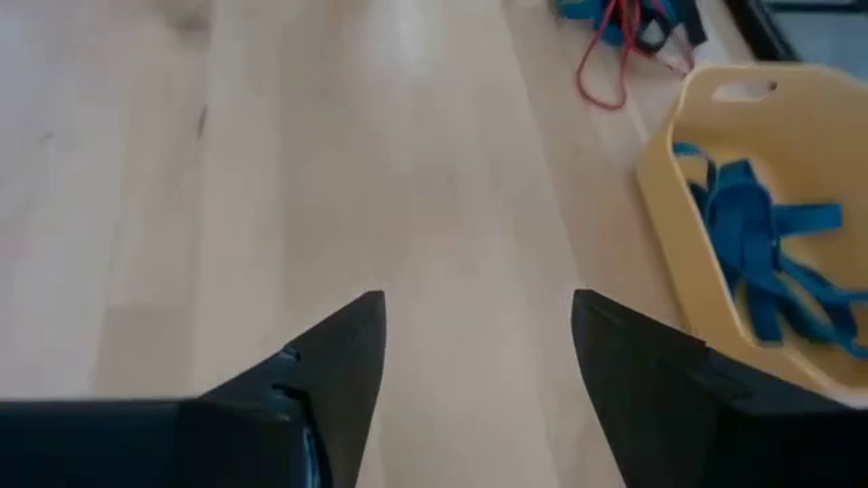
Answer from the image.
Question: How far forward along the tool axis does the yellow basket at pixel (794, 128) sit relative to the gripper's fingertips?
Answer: ~9.0in

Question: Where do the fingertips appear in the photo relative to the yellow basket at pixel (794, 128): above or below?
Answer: below

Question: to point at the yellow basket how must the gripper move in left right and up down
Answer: 9.9in right; 0.9in up

